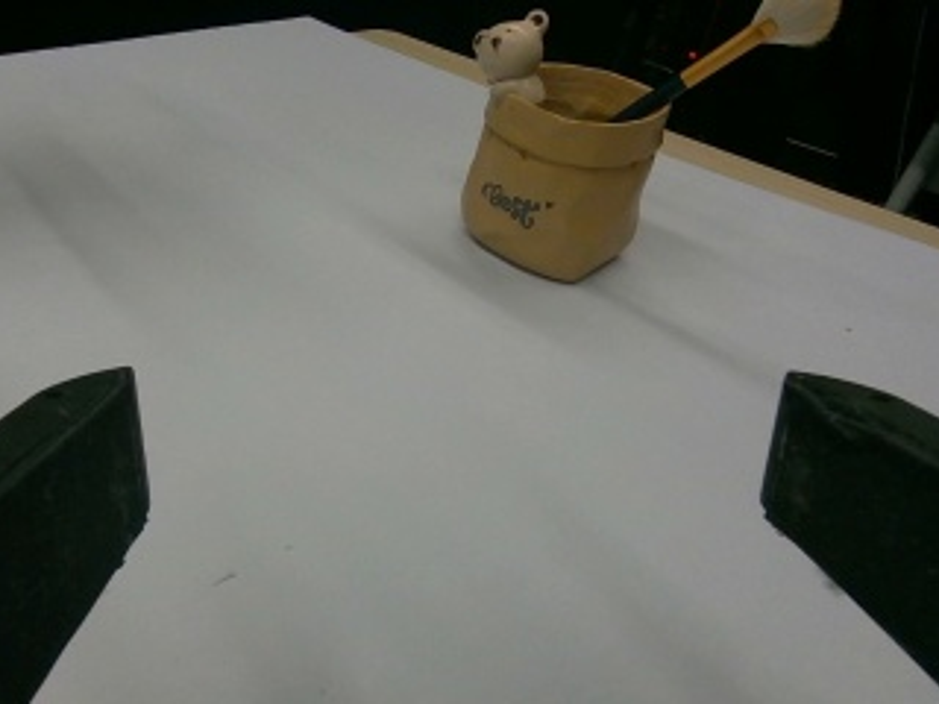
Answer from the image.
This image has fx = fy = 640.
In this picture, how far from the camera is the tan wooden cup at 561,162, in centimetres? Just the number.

26.3

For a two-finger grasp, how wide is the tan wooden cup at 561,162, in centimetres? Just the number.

7.4

